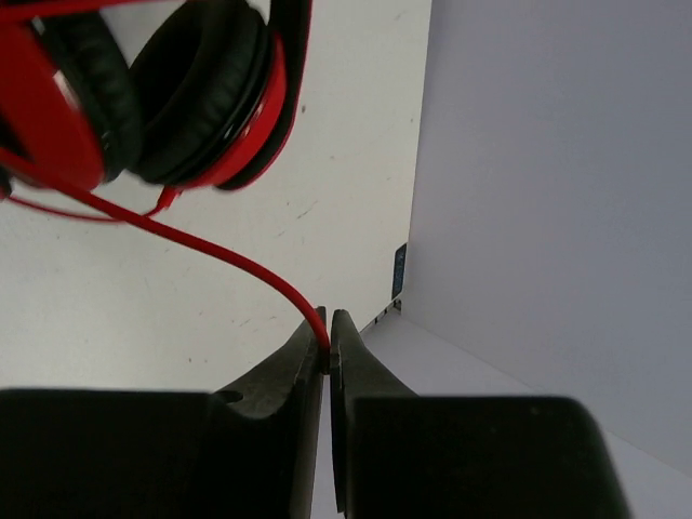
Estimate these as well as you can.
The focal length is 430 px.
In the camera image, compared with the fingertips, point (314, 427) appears lower.
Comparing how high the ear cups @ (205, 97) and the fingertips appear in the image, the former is higher.
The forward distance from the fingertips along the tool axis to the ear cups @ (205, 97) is 6.3 centimetres.
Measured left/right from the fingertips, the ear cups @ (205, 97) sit 4.6 centimetres left.
